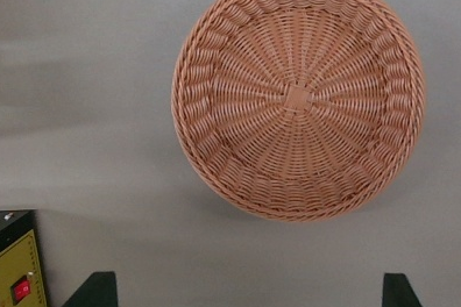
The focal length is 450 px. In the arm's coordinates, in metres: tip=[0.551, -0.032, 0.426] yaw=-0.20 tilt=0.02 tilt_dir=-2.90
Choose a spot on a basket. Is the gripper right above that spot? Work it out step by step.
Basket: pixel (296, 94)
Spot straight below the gripper: (281, 119)
Gap right in the image ~ 0.019 m
Gap up in the image ~ 0.031 m
Image right, in the arm's axes = (cos(yaw), sin(yaw)) = (cos(-0.20), sin(-0.20)) = (0.980, -0.199)
Image up, in the arm's axes = (-sin(yaw), cos(yaw)) = (0.199, 0.980)
Move = gap right * image right + gap up * image up = 0.019 * (0.980, -0.199) + 0.031 * (0.199, 0.980) = (0.025, 0.027) m
Target = tip + move = (0.551, -0.032) + (0.025, 0.027) = (0.576, -0.005) m
Length of the move = sqrt(0.025**2 + 0.027**2) = 0.037 m
Lined up (within 0.02 m)? 0.037 >= 0.02, so no
